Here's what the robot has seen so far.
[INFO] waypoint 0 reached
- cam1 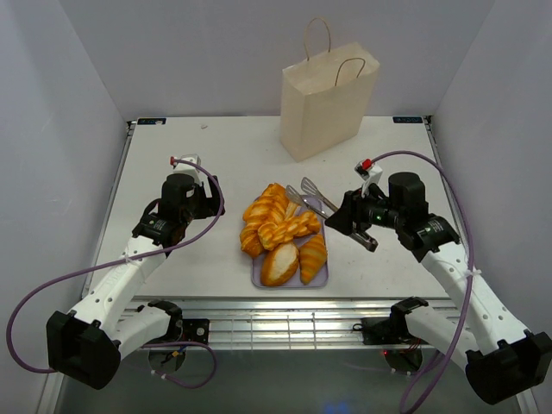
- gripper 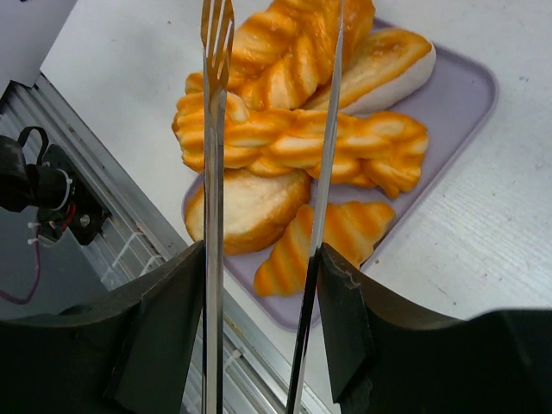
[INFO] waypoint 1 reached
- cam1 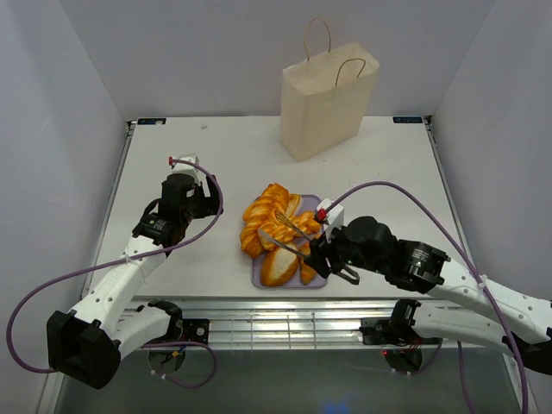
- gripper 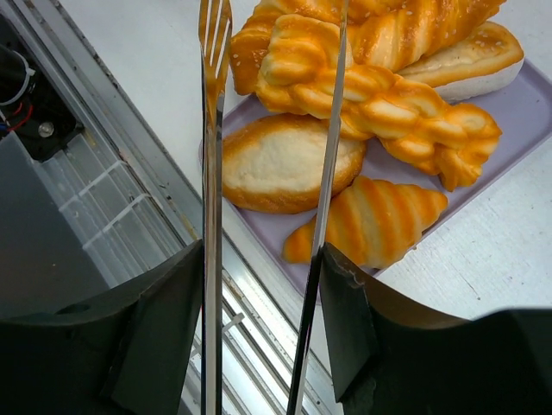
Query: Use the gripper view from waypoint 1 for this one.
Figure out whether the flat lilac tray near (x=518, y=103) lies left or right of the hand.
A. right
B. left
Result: A
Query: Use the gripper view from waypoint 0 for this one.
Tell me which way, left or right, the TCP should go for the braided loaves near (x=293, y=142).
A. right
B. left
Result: A
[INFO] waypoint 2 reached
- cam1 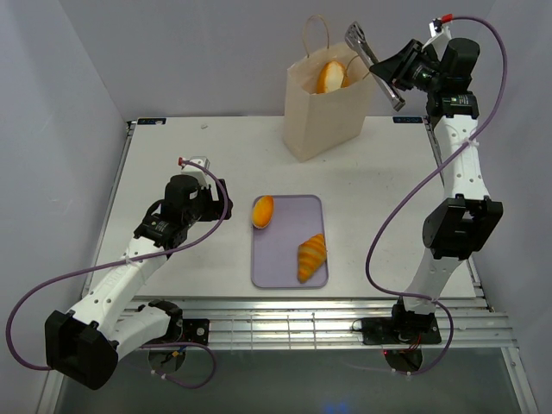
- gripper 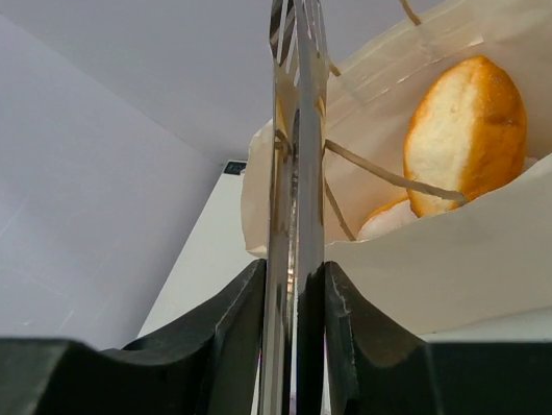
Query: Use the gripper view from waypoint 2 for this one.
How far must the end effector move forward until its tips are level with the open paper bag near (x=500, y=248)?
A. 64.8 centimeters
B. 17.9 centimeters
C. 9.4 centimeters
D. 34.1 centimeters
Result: C
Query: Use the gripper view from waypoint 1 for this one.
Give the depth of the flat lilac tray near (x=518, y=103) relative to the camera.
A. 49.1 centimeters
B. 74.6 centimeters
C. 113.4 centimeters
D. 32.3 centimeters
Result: D
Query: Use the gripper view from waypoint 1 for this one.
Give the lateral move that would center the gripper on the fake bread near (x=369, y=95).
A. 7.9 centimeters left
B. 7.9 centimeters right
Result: B
